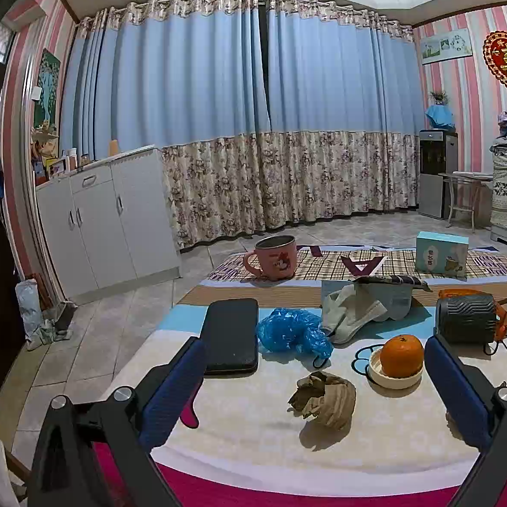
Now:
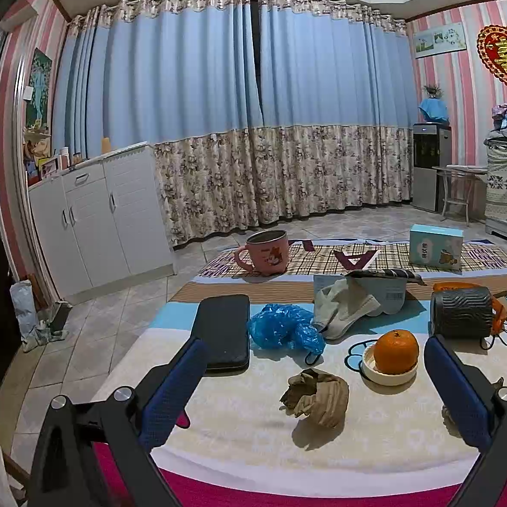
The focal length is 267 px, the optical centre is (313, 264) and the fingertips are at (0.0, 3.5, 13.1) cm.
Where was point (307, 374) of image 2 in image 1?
[316, 377]
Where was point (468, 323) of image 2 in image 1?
[472, 329]
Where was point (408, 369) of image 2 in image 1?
[413, 373]
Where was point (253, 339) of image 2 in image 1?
[262, 342]
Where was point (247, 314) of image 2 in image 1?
[256, 317]
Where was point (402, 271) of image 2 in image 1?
[408, 277]
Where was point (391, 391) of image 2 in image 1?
[396, 394]
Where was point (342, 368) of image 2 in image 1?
[348, 372]
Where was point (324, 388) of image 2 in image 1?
[331, 390]
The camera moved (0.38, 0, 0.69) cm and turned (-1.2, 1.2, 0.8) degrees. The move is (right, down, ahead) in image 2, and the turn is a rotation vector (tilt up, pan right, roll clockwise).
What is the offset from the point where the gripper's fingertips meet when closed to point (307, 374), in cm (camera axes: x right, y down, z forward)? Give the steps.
Match in image 1: (316, 377)
Lens distortion: small
Corrected for the turn = (316, 377) rotated by (1.2, -1.2, -0.8) degrees = (312, 370)
Disparity in x = 312 - 307 = 5 px, too small to triangulate
Depth ≈ 22.5 cm
Right of the camera ≈ -0.5 cm
Down from the camera ≈ 9.9 cm
Offset = (right, down, depth) - fingertips = (-0.5, 9.9, 22.5) - (0.0, 3.5, 13.1) = (-0.5, 6.4, 9.4) cm
Is that point where the fingertips would close? no
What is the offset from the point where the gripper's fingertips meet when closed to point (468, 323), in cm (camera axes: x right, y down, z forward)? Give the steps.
Match in image 1: (472, 329)
Lens distortion: too large to triangulate
Depth ≈ 26.9 cm
Right of the camera ≈ 18.1 cm
Down from the camera ≈ 6.9 cm
Offset = (right, down, depth) - fingertips = (18.1, 6.9, 26.9) - (0.0, 3.5, 13.1) = (18.1, 3.4, 13.8) cm
Is that point where the fingertips would close? no
